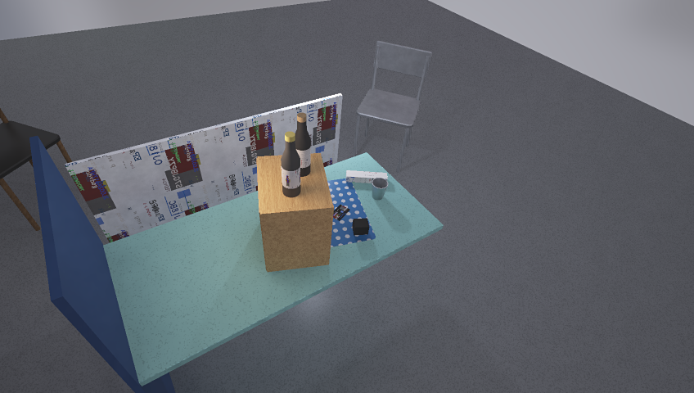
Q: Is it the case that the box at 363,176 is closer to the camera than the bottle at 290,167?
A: No.
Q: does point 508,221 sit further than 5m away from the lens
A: No.
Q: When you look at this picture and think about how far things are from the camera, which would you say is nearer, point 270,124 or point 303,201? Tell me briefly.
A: That's point 303,201.
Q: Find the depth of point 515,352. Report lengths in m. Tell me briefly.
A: Somewhere near 2.03m.
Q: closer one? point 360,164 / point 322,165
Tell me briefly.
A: Point 322,165 is closer.
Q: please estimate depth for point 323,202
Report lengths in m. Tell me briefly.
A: 1.22m from the camera.
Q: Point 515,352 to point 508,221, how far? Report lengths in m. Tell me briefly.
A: About 1.01m apart.
